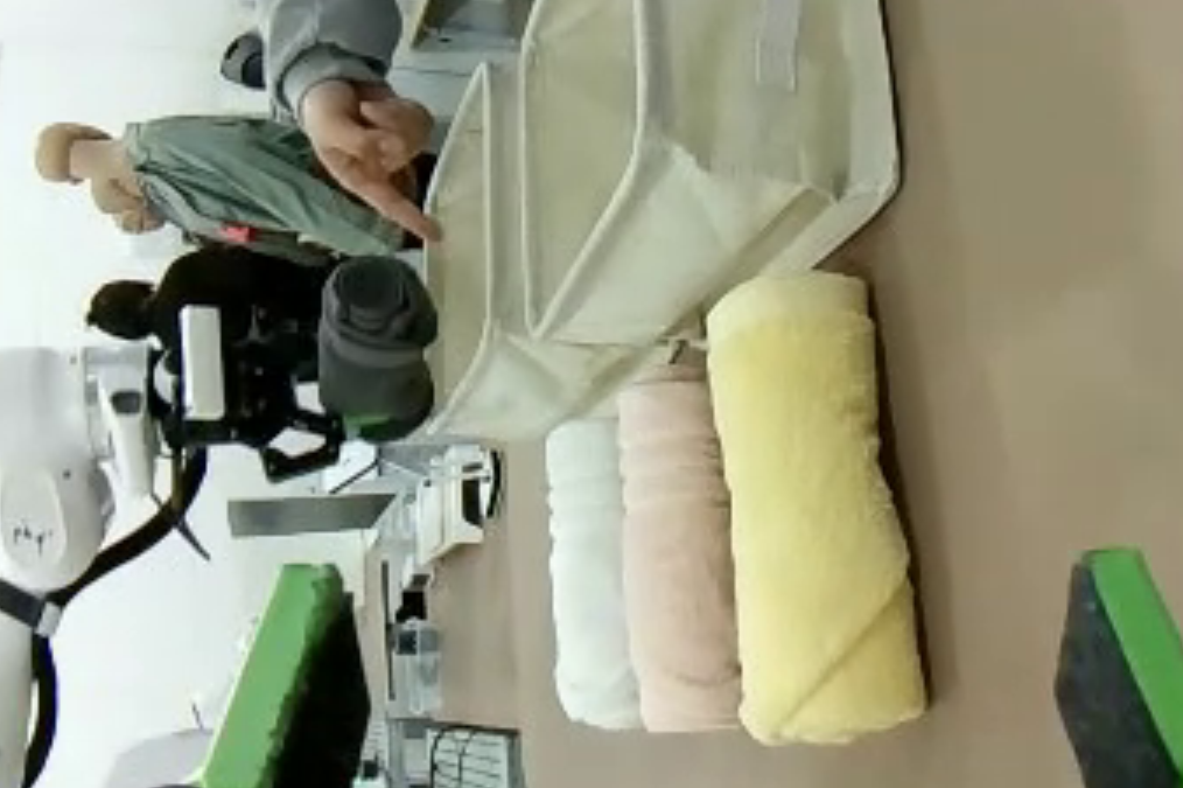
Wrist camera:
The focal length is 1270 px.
[request] What's the end-to-end length of the yellow towel (m)? Format: JSON
[reply] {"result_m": 0.214}
[request] I'd like to know the width of the yellow towel. Report lengths in m. Format: JSON
[reply] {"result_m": 0.076}
[request] What's the depth of the yellow towel in this frame (m)? Format: JSON
[reply] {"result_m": 0.543}
